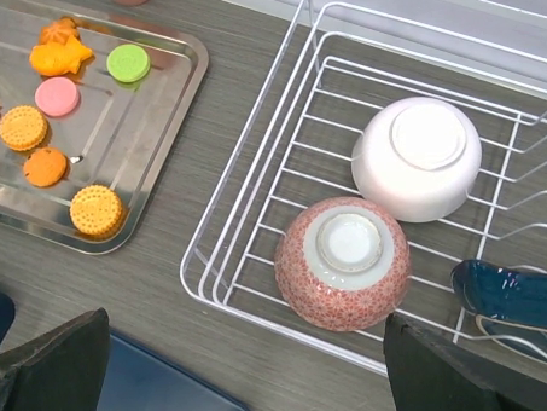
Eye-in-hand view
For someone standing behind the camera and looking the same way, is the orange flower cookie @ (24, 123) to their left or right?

left

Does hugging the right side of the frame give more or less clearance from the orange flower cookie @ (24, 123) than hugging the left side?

more

